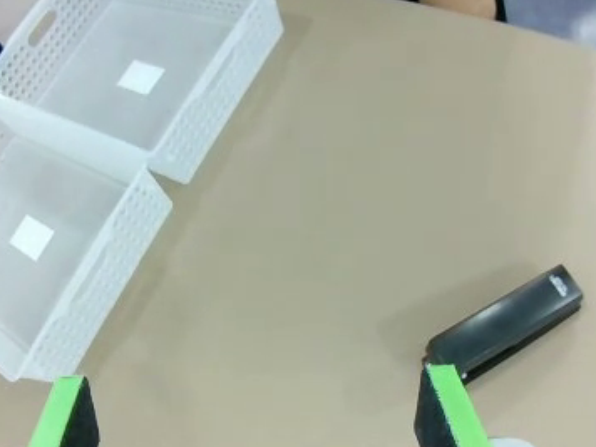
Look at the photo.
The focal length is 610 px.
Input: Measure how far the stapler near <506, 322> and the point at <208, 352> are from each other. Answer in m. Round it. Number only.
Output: 0.23
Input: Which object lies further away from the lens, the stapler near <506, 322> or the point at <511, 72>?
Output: point at <511, 72>
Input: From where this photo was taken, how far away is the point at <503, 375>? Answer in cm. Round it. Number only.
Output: 41
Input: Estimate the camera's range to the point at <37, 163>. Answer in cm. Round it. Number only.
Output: 62
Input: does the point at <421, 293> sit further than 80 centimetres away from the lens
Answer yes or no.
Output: No.
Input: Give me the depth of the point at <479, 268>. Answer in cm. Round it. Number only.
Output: 44
